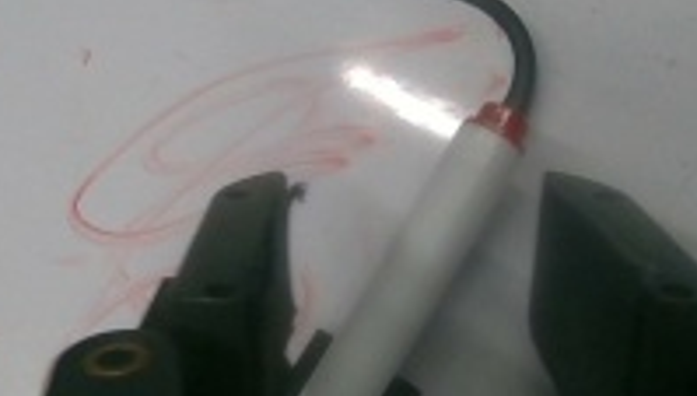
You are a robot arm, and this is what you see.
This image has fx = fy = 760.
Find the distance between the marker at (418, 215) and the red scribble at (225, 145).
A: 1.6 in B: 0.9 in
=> A
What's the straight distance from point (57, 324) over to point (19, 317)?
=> 0.3 in
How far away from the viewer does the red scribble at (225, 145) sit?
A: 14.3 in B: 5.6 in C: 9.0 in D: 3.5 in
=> B
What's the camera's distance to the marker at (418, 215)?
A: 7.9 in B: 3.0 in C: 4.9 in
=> C
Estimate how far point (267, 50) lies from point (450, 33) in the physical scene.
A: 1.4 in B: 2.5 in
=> A
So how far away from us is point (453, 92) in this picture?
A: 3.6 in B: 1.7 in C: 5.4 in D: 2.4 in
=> C
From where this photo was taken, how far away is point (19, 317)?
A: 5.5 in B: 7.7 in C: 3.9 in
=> A
